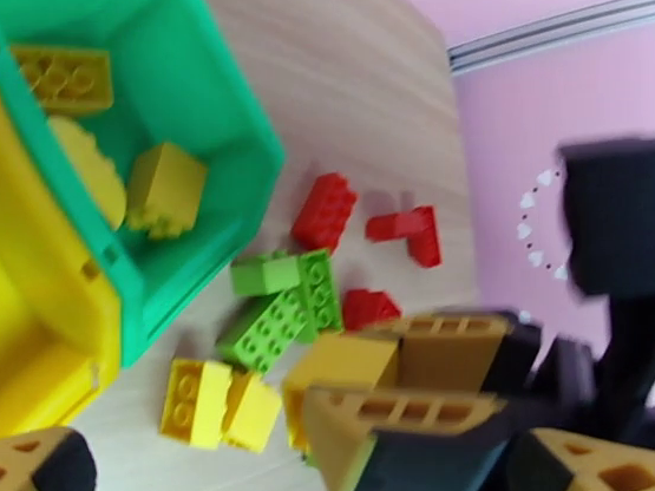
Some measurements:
- If the picture were gradually cropped from its right side, which of the red lego seen at (318,227) or the yellow brick seen at (194,411) would survive longer?
- the yellow brick
- Placing a thin print of this photo face down on a lightbox and looking down through the paper, which side would the yellow brick seen at (194,411) appear on: left or right?
- right
